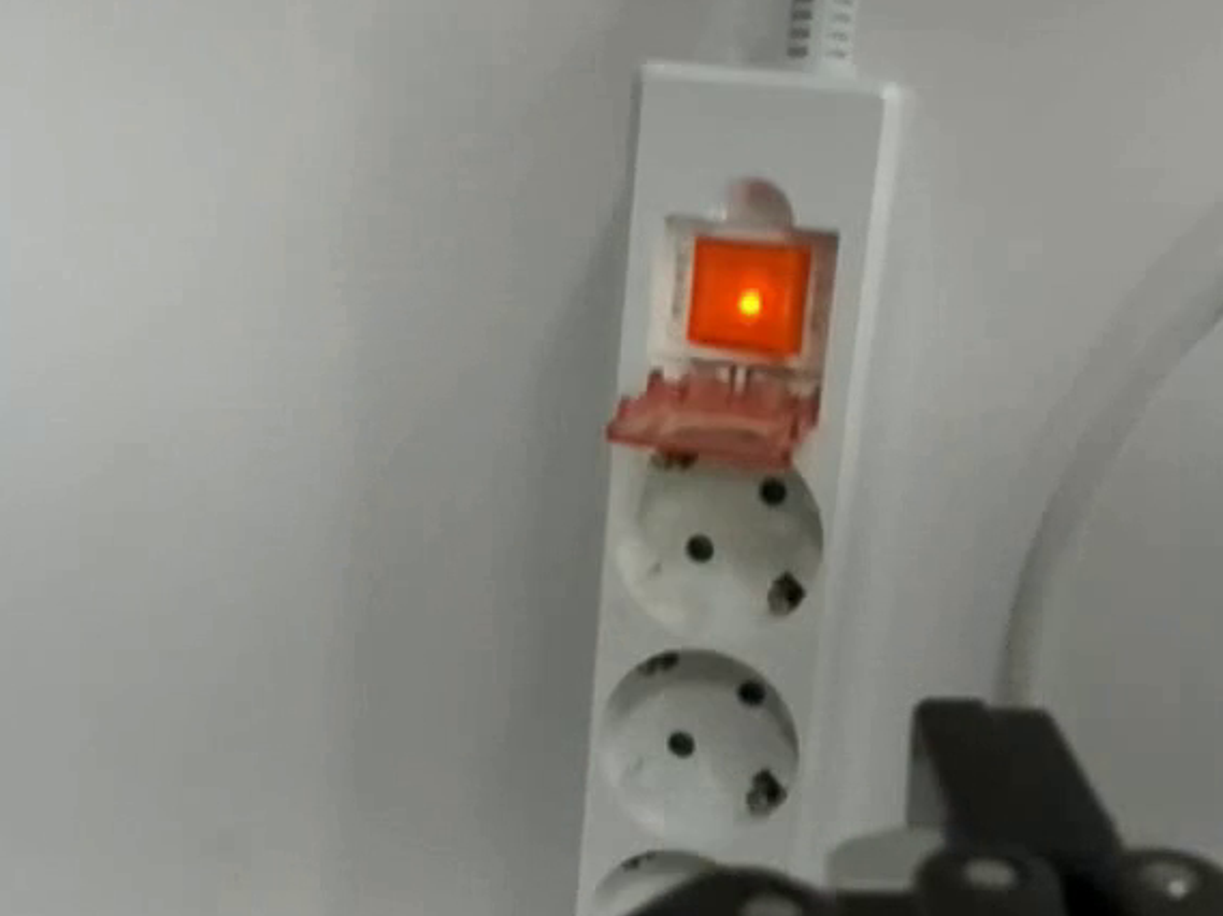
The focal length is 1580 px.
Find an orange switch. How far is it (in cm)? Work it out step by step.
Location: (751, 274)
Opposite edges: (691, 294), (804, 302)
Apparent span = sqrt((804 - 691)^2 + (302 - 294)^2) = 113 px
True span: about 2.1 cm
Distance = focal length * true span / apparent span = 1580 * 2.1 / 113 = 29.4 cm
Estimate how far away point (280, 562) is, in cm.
35.8
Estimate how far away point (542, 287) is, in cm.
32.9
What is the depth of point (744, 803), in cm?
32.0
